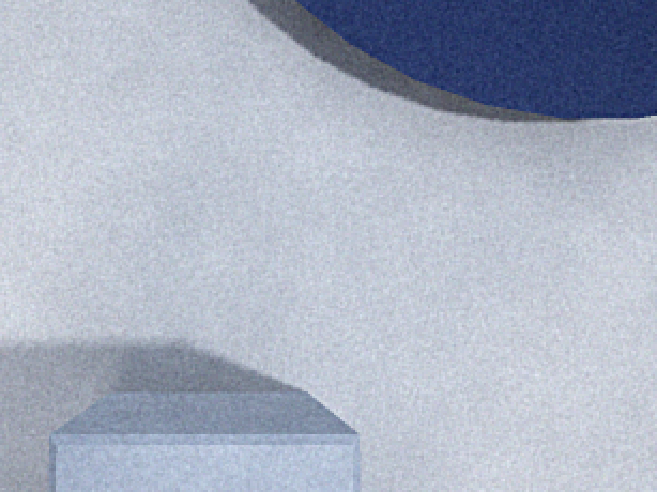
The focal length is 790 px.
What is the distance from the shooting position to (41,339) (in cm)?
15.3

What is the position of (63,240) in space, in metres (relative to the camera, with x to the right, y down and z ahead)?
(-0.054, -0.001, 0.156)

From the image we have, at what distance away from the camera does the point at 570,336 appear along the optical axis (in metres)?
0.17

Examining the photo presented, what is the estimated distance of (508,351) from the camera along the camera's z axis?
0.17m

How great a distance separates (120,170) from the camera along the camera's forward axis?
0.16 m

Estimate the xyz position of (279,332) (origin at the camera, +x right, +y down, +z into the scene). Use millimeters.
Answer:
(-10, 17, 160)

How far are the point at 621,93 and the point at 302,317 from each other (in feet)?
0.25

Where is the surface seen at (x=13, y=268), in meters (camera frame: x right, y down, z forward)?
(-0.064, 0.005, 0.154)

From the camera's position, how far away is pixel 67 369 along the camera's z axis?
0.15m

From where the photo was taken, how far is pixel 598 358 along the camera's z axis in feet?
0.55

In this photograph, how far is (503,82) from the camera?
0.515 feet

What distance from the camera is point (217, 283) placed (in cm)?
15.9

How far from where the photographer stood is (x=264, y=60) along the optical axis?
6.49 inches
